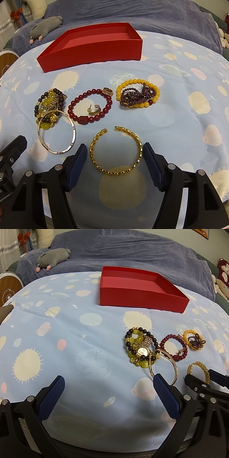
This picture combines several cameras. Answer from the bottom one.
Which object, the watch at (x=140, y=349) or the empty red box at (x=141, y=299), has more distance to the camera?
The empty red box.
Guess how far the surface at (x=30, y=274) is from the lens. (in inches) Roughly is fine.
27 in.
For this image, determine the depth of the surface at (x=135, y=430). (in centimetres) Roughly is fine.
10 cm.
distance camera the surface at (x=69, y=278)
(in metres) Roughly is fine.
0.38 m.
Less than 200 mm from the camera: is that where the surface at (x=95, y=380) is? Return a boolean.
True
